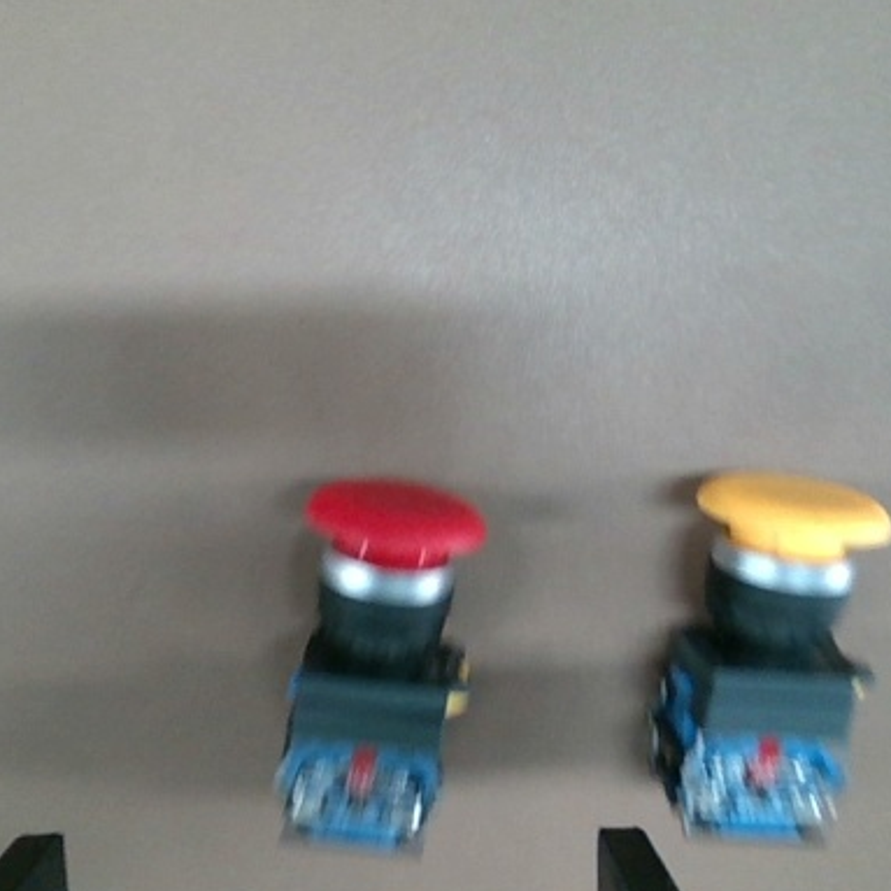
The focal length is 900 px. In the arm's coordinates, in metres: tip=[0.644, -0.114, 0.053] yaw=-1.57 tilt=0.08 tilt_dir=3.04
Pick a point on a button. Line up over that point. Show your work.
Button: pixel (387, 654)
Spot straight below the gripper: (341, 761)
Gap right in the image ~ 0.011 m
Gap up in the image ~ 0.024 m
Image right, in the arm's axes = (cos(yaw), sin(yaw)) = (cos(-1.57), sin(-1.57)) = (0.001, -1.000)
Image up, in the arm's axes = (-sin(yaw), cos(yaw)) = (1.000, 0.001)
Move = gap right * image right + gap up * image up = 0.011 * (0.001, -1.000) + 0.024 * (1.000, 0.001) = (0.024, -0.011) m
Goal = tip + move = (0.644, -0.114) + (0.024, -0.011) = (0.668, -0.125) m
Length of the move = sqrt(0.024**2 + (-0.011)**2) = 0.026 m
Lined up already (within 0.02 m)? 0.026 >= 0.02, so no
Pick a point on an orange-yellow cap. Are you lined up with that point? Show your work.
Orange-yellow cap: pixel (794, 515)
Spot straight below the gripper: (341, 761)
Gap right in the image ~ 0.094 m
Gap up in the image ~ 0.054 m
Image right, in the arm's axes = (cos(yaw), sin(yaw)) = (cos(-1.57), sin(-1.57)) = (0.001, -1.000)
Image up, in the arm's axes = (-sin(yaw), cos(yaw)) = (1.000, 0.001)
Move = gap right * image right + gap up * image up = 0.094 * (0.001, -1.000) + 0.054 * (1.000, 0.001) = (0.054, -0.094) m
Goal = tip + move = (0.644, -0.114) + (0.054, -0.094) = (0.698, -0.208) m
Length of the move = sqrt(0.054**2 + (-0.094)**2) = 0.108 m
Lined up (within 0.02 m)? 0.108 >= 0.02, so no
